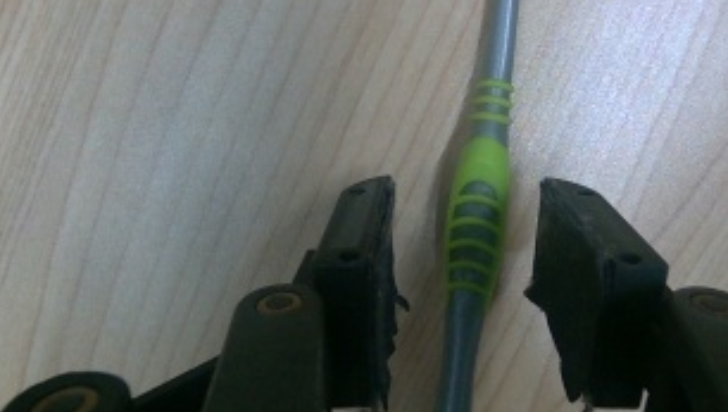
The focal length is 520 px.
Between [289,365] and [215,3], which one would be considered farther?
[215,3]

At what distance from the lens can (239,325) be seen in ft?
0.224

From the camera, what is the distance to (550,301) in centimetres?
8.9

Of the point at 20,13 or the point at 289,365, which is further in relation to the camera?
the point at 20,13

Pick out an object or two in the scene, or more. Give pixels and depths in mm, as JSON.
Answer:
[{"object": "toothbrush", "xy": [479, 215], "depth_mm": 101}]

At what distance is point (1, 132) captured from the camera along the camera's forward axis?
0.126 metres

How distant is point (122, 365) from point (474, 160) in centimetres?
9.9

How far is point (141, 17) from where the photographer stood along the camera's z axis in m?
0.118

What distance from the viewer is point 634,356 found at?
71 millimetres

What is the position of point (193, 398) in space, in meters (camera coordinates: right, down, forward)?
(-0.022, 0.025, 0.069)

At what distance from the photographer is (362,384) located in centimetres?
7.7

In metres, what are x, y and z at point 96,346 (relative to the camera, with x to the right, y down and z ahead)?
(-0.065, 0.034, 0.133)

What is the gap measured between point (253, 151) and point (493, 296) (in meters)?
0.065

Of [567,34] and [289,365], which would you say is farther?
[567,34]

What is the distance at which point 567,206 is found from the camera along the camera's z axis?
0.273 feet

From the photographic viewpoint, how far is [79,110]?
123 mm

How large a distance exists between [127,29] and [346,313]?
0.281 ft

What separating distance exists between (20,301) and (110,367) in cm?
2.6
